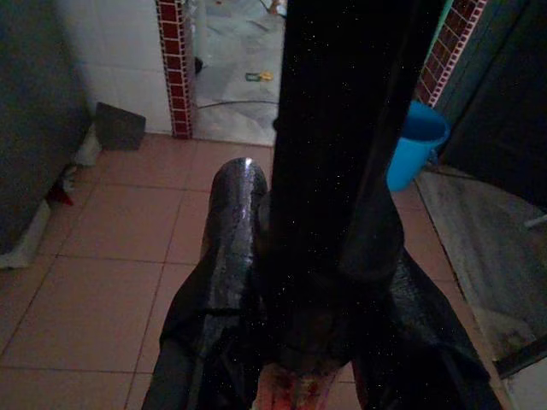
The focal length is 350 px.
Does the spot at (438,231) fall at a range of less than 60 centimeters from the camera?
No
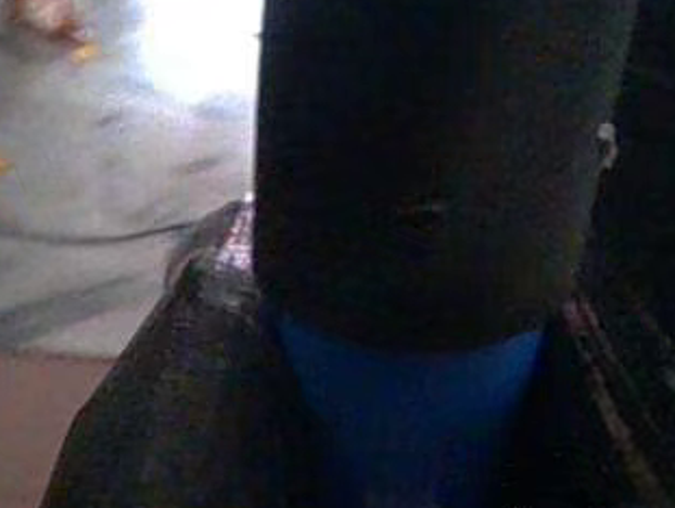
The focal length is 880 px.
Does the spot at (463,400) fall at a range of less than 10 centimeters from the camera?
Yes
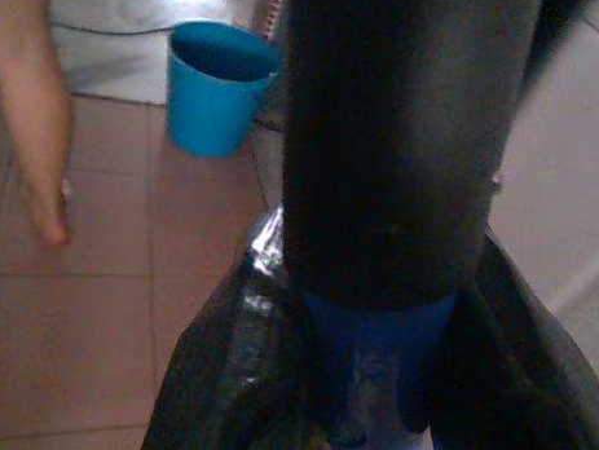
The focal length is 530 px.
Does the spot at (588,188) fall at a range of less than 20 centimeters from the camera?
No
